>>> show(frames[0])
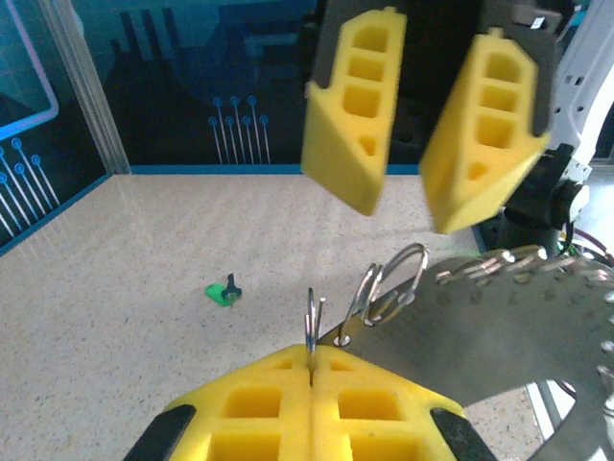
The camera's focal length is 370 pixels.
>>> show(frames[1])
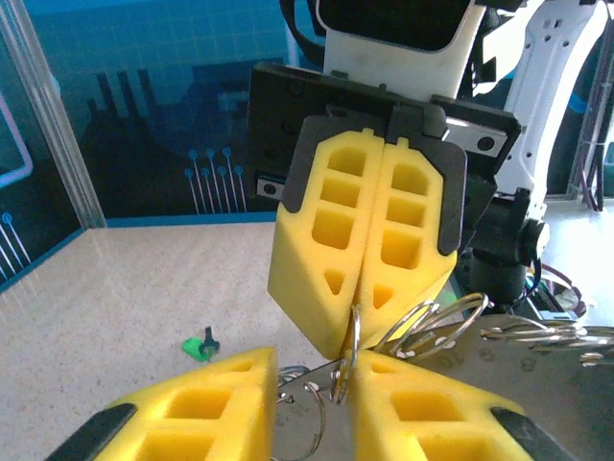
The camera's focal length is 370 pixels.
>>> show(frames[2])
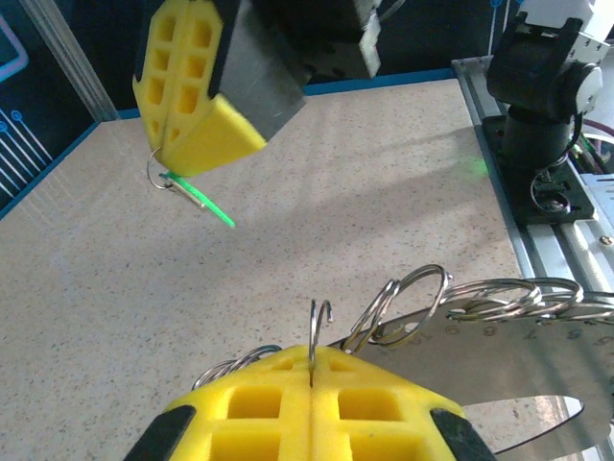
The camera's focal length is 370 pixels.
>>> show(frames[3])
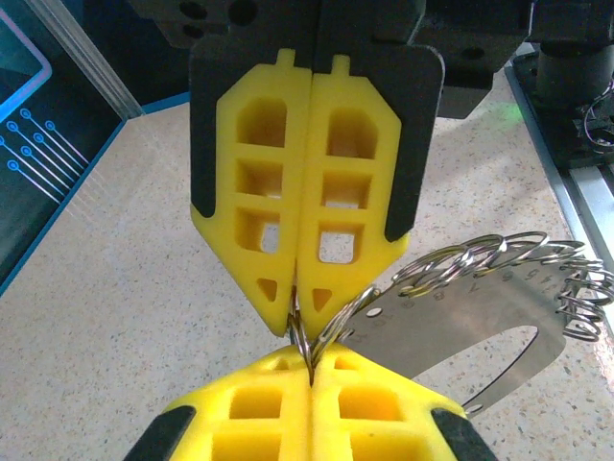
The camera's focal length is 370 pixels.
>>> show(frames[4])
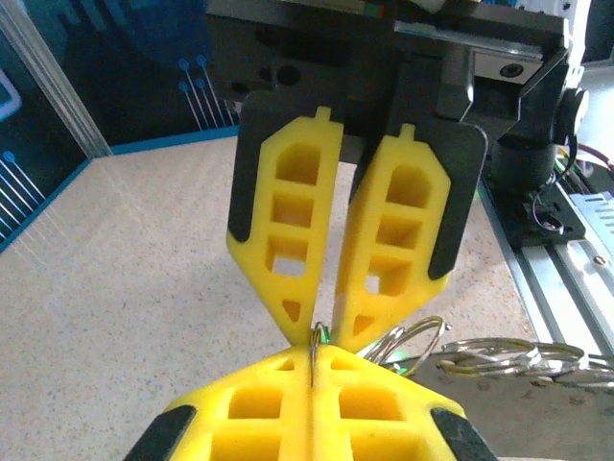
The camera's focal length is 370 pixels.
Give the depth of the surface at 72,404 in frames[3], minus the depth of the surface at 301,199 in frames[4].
271 millimeters
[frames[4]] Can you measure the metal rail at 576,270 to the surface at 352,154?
309 millimeters
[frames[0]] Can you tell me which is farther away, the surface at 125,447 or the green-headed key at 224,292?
The green-headed key at 224,292
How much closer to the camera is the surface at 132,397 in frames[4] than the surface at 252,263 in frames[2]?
62 millimeters
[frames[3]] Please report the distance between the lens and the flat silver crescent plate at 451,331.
123 millimeters
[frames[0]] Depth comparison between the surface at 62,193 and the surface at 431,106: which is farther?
The surface at 62,193
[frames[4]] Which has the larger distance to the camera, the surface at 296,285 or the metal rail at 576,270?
The metal rail at 576,270
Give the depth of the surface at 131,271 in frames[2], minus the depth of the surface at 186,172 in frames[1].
-357 millimeters
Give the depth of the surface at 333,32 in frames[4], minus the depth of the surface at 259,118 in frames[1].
-50 millimeters
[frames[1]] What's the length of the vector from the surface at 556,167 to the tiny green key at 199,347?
701 millimeters
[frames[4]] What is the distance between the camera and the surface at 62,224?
607 millimeters
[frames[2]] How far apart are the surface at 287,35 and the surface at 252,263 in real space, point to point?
279 millimeters
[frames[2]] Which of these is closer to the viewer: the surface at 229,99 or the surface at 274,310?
The surface at 229,99
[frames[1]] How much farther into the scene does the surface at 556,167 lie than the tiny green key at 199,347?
252 millimeters
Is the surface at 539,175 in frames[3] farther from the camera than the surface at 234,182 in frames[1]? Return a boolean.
False
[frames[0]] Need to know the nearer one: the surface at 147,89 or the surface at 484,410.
The surface at 484,410
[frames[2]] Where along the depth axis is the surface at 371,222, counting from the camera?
411 millimeters
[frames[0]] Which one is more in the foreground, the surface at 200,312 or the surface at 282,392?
The surface at 282,392
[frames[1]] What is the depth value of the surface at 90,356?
452 millimeters
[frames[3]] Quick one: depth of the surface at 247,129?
85 millimeters
